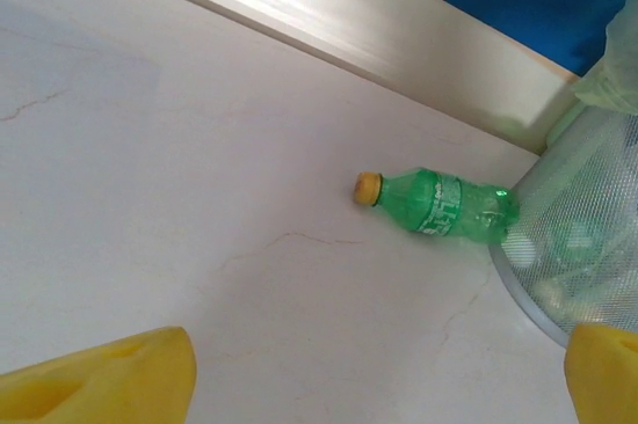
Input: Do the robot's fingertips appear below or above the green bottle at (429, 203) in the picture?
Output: The robot's fingertips appear below the green bottle at (429, 203) in the picture.
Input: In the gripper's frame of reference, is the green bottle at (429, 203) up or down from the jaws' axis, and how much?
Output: You'd move 12.6 cm down.
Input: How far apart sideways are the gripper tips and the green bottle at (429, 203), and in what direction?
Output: Something like 4.9 cm to the right.
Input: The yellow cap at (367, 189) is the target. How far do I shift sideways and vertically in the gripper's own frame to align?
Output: Go 0.8 cm to the left and 11.7 cm down.
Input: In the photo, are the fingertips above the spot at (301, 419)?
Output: Yes.
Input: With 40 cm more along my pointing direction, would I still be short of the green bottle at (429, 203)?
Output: No.
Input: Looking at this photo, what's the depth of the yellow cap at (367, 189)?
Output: 41.8 cm, roughly.
